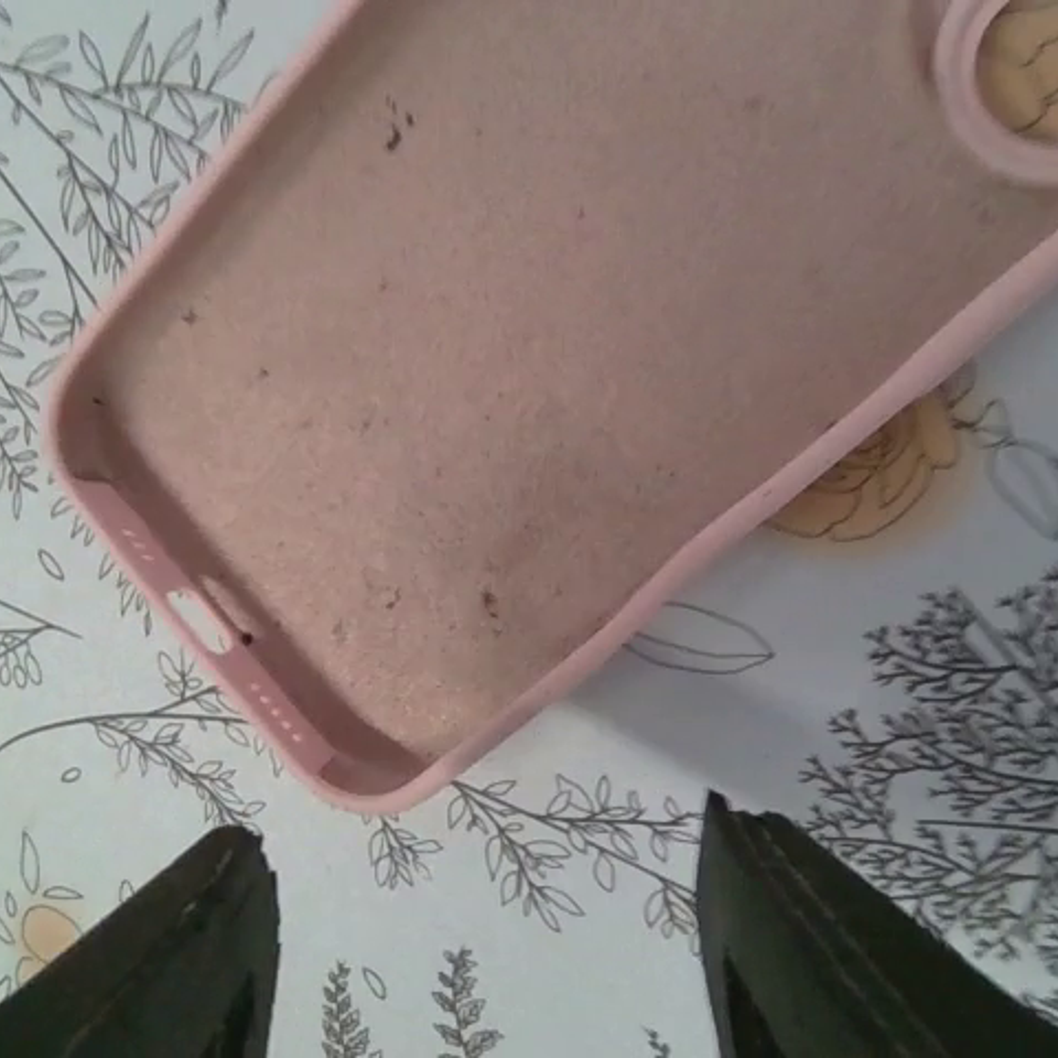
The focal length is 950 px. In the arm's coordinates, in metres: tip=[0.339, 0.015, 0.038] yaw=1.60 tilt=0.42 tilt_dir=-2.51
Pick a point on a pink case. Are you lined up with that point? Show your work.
Pink case: at (587, 247)
Where the gripper would land: (564, 770)
Gap right in the picture ≈ 0.004 m
Gap up in the picture ≈ 0.066 m
Picture right, in the arm's axes = (cos(yaw), sin(yaw)) = (cos(1.60), sin(1.60)) = (-0.029, 1.000)
Picture up, in the arm's axes = (-sin(yaw), cos(yaw)) = (-1.000, -0.029)
Move = gap right · picture right + gap up · picture up = 0.004 · (-0.029, 1.000) + 0.066 · (-1.000, -0.029) = (-0.066, 0.002) m
Target = tip + move = (0.339, 0.015) + (-0.066, 0.002) = (0.273, 0.017) m
Distance to move = √((-0.066)² + 0.002²) = 0.066 m
Lined up (within 0.02 m)? 0.066 ≥ 0.02, so no
